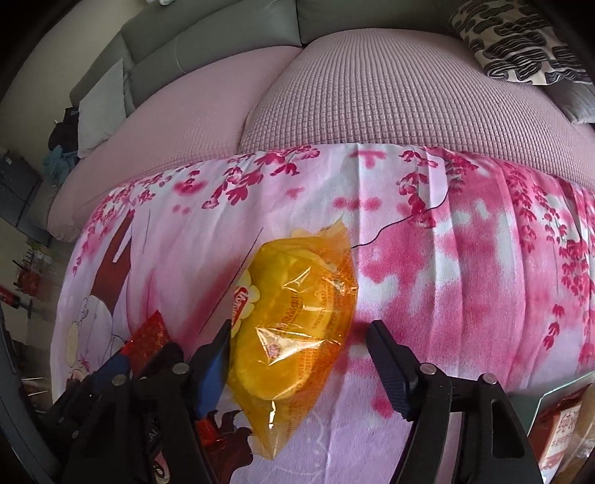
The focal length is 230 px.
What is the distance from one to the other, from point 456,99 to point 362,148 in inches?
5.51

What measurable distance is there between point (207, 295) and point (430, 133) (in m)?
0.229

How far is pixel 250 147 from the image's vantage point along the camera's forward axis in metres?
0.244

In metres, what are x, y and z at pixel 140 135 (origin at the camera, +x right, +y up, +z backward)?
(-0.358, 0.280, -0.352)

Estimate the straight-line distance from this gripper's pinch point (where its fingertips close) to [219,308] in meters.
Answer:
0.057

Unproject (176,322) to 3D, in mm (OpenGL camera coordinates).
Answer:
(-90, -43, -144)

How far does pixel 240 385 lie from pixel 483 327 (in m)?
0.126

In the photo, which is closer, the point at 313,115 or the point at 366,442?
the point at 366,442

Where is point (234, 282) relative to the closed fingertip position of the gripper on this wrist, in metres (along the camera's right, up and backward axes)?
(-0.045, 0.024, -0.015)

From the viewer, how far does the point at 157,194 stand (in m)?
0.211

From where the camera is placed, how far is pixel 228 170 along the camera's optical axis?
19.2 centimetres

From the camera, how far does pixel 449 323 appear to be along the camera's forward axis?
10.1cm

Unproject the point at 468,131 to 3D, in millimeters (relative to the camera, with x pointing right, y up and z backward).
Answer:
(158, 124, -146)

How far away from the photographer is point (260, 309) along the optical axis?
84 millimetres

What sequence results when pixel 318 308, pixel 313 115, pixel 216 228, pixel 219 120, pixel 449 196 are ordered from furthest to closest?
pixel 219 120 → pixel 313 115 → pixel 216 228 → pixel 449 196 → pixel 318 308

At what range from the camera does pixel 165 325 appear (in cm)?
14.5

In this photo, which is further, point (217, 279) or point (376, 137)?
point (376, 137)

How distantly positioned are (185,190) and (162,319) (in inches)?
4.95

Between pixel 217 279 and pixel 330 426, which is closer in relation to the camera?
pixel 330 426

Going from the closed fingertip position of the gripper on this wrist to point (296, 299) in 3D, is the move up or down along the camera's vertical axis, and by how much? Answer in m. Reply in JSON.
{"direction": "up", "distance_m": 0.023}

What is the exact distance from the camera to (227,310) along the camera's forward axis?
13.8 cm

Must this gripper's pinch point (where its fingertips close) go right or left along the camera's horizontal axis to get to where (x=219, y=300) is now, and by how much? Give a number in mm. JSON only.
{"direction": "left", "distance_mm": 55}

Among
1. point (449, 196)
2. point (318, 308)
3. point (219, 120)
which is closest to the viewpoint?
point (318, 308)

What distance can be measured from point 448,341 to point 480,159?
0.150 metres

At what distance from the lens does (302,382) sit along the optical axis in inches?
3.13

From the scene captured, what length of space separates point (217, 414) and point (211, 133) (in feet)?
1.086

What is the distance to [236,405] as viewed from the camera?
0.374 feet
